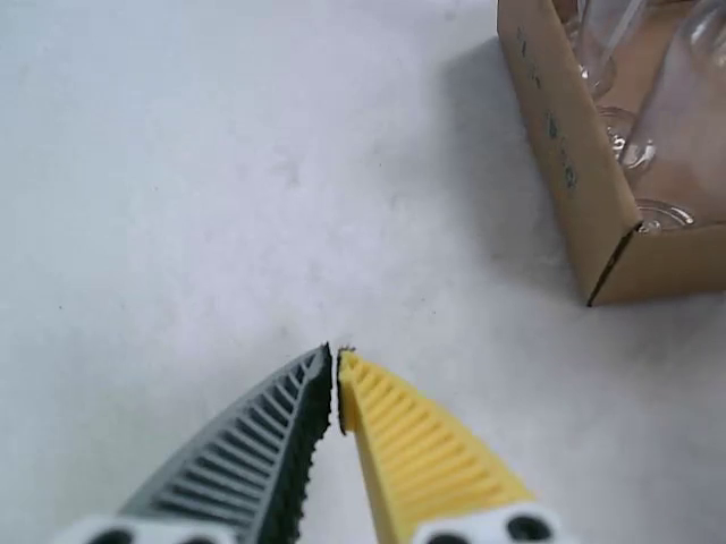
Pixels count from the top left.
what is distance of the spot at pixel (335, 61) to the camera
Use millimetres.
287 mm.
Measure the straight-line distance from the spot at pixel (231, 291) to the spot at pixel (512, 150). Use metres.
0.142 m.
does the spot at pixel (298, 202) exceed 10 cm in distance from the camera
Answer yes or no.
Yes.
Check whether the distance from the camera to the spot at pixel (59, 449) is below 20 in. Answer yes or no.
Yes.
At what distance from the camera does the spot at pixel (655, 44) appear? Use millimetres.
245 mm.
